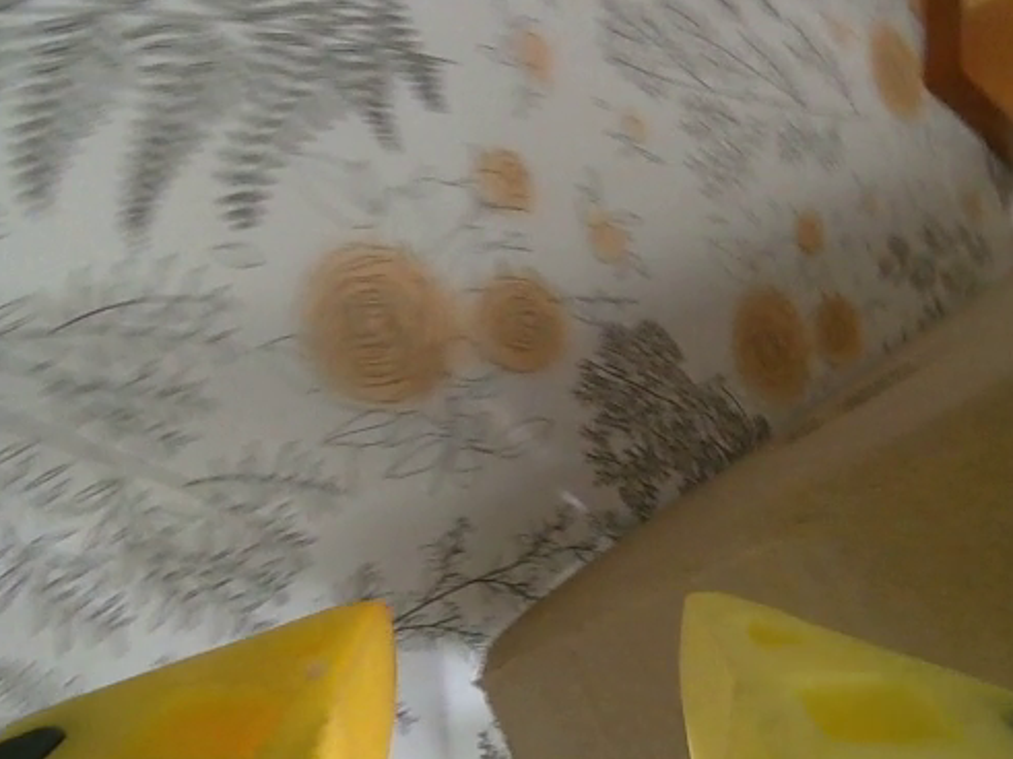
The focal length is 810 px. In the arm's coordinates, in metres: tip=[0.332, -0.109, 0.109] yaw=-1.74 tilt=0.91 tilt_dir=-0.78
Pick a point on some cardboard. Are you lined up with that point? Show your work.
Cardboard: pixel (968, 516)
Going straight down, the gripper lands at: (273, 600)
Offset right in the image ≈ 0.059 m
Offset up in the image ≈ 0.014 m
Image right, in the arm's axes = (cos(yaw), sin(yaw)) = (cos(-1.74), sin(-1.74)) = (-0.168, -0.986)
Image up, in the arm's axes = (-sin(yaw), cos(yaw)) = (0.986, -0.168)
Move = offset right × image right + offset up × image up = 0.059 × (-0.168, -0.986) + 0.014 × (0.986, -0.168) = (0.004, -0.061) m
New position = tip + move = (0.332, -0.109) + (0.004, -0.061) = (0.336, -0.170) m
Distance to move = √(0.004² + (-0.061)²) = 0.061 m
Lined up (within 0.02 m)? 0.061 ≥ 0.02, so no
